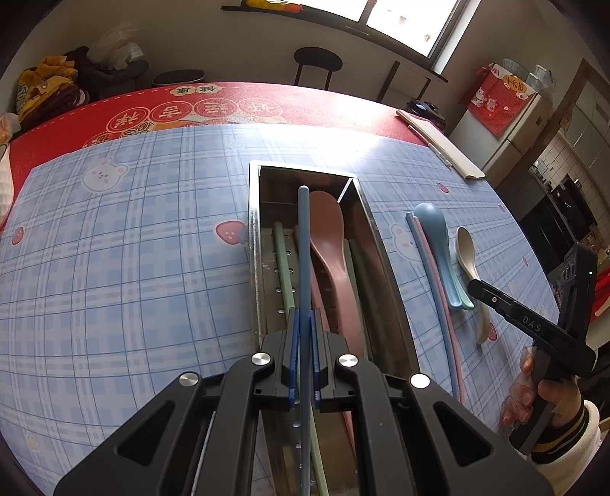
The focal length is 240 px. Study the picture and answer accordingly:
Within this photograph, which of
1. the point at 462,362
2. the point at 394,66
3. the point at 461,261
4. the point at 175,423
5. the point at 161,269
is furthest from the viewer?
the point at 394,66

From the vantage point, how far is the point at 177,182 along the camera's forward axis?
197mm

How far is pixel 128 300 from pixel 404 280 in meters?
0.233

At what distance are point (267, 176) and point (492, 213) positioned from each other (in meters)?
0.479

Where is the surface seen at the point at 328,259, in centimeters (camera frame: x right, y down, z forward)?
(1.8, 0.4, 17.2)

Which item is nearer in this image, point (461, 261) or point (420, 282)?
point (420, 282)

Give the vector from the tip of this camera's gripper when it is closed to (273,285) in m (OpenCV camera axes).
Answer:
(-0.022, -0.012, 0.039)

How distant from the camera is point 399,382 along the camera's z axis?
6.9 cm

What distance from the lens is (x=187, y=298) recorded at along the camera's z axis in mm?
146

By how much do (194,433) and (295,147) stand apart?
296 millimetres

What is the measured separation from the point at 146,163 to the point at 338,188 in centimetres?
20.5

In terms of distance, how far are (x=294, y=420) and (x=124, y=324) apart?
130mm

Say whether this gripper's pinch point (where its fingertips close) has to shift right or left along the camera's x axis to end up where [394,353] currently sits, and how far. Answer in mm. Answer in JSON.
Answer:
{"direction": "right", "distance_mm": 59}

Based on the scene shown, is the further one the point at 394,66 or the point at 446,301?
the point at 394,66

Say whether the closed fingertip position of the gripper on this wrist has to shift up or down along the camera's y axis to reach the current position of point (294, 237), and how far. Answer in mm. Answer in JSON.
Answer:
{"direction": "up", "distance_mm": 48}

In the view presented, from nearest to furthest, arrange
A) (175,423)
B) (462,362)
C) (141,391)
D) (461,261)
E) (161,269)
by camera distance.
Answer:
(175,423), (141,391), (161,269), (462,362), (461,261)

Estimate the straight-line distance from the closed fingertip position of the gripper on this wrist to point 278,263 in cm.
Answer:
5.9

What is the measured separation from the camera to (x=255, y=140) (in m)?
0.263

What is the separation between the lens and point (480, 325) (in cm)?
19.6

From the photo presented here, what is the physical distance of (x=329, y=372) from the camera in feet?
0.241

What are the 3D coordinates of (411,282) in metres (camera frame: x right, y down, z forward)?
(0.104, 0.028, 0.208)

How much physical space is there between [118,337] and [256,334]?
10.3 cm

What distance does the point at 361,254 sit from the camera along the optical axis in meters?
0.182

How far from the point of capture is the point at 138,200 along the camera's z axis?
17.4 centimetres

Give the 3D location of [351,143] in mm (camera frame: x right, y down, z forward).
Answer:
(73, -168, 325)

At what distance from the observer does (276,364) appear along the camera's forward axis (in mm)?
76
